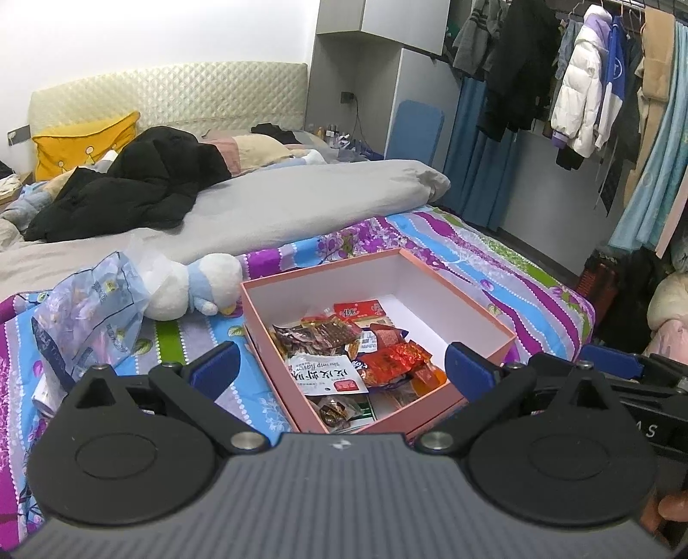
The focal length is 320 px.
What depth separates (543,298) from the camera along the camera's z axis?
2.440 ft

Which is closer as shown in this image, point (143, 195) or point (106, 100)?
point (143, 195)

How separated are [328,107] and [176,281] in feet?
6.623

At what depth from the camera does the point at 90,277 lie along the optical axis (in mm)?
428

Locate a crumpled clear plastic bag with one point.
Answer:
[90,310]

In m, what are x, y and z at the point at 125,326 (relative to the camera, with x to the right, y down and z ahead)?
(-0.387, 0.102, 0.468)

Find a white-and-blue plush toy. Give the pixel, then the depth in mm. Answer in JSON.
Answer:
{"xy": [194, 286], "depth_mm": 532}

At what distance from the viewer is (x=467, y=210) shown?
8.253 feet

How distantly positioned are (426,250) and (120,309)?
745 mm

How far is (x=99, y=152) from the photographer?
1.225m

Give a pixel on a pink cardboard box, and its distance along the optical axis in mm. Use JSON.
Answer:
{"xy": [482, 310], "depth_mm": 504}

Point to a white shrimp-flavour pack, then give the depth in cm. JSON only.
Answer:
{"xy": [323, 374], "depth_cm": 46.5}

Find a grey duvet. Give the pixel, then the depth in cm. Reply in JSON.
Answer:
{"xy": [267, 207], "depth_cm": 87.2}

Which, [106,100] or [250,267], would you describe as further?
[106,100]

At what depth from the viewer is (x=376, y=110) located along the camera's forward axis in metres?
2.042

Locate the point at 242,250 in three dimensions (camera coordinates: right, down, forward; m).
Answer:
(-0.232, -0.042, 0.711)

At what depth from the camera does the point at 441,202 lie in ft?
8.996

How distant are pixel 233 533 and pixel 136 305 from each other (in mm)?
545

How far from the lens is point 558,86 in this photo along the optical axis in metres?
1.026

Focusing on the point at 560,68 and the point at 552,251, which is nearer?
the point at 560,68

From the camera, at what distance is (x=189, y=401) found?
0.231 ft

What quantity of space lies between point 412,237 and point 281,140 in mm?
920
